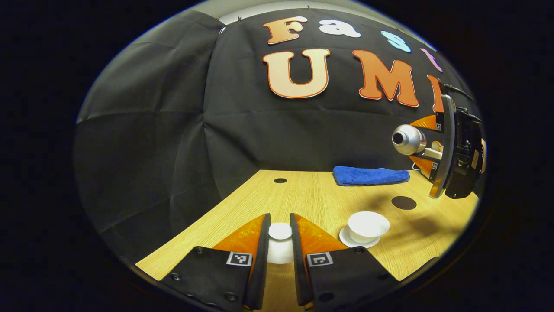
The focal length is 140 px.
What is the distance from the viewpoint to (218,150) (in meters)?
0.65

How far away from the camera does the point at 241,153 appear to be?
2.259 feet

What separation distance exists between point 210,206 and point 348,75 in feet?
3.23

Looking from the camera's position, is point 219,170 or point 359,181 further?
point 219,170

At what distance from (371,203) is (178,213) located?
69.2cm

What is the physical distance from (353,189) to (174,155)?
0.69m

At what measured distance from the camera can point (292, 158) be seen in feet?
2.22

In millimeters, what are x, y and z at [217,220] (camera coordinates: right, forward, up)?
(-142, 276, -166)

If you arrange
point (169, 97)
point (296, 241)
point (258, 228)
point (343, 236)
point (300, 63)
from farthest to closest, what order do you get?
1. point (300, 63)
2. point (169, 97)
3. point (343, 236)
4. point (258, 228)
5. point (296, 241)

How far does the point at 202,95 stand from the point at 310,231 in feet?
2.38

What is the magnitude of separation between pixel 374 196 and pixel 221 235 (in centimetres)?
46.5

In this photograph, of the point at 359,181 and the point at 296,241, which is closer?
the point at 296,241

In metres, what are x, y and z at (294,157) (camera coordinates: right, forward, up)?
(0.083, 0.674, 0.006)

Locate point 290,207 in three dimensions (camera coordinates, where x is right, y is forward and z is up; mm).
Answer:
(37, 368, -155)

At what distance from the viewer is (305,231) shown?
0.10 m

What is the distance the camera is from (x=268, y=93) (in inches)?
23.04

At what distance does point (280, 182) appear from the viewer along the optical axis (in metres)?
0.57

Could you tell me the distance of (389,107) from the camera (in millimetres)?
444

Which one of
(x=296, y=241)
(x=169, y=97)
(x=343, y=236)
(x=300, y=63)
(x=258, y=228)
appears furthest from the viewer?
(x=300, y=63)

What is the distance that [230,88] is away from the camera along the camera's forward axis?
57.8 centimetres

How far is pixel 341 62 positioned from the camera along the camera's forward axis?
0.44 metres

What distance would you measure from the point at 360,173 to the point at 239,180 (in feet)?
1.98

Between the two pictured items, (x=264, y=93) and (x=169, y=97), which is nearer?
(x=169, y=97)
